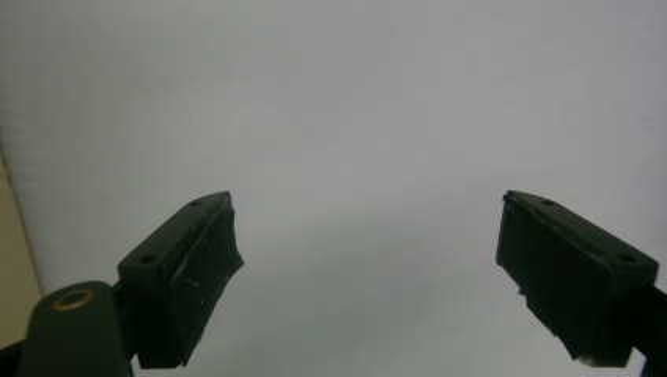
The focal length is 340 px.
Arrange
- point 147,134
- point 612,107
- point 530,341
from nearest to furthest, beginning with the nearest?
point 147,134
point 530,341
point 612,107

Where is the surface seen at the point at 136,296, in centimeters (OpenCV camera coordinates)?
(-3.7, 2.1, 6.4)

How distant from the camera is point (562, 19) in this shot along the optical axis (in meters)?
0.276

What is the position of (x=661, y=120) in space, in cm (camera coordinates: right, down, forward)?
(29.3, -6.0, 30.1)

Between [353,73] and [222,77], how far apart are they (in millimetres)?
85

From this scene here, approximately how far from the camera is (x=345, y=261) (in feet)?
0.741

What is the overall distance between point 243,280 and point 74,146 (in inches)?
4.78

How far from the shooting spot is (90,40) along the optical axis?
192mm

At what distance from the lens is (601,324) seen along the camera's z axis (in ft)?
0.215

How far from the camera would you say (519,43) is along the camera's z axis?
0.265 metres

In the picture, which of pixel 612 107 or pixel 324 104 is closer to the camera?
pixel 324 104

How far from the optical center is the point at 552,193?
0.887 feet

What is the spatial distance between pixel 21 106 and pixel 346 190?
7.45 inches

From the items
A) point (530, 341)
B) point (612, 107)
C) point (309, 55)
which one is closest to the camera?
point (309, 55)

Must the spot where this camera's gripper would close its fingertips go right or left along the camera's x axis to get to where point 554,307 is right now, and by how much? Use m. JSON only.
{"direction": "right", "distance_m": 0.040}

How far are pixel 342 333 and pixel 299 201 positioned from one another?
3.61 inches

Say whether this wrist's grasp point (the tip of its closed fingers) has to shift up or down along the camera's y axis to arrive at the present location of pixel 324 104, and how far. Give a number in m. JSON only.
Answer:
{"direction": "up", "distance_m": 0.062}

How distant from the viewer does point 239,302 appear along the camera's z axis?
0.208m

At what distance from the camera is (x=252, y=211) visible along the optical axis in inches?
8.34

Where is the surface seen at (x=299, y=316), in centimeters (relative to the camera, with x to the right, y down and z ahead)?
(-2.1, 8.2, 21.7)

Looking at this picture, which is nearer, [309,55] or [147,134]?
[147,134]

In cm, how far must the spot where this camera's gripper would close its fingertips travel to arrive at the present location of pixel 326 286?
12.5

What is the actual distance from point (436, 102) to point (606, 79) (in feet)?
0.542

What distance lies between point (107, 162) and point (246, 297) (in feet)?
0.369

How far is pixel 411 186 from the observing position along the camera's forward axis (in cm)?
24.0

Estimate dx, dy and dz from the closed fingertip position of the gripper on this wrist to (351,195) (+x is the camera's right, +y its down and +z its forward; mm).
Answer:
(2, -2, 116)

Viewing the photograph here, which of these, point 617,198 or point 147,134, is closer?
point 147,134
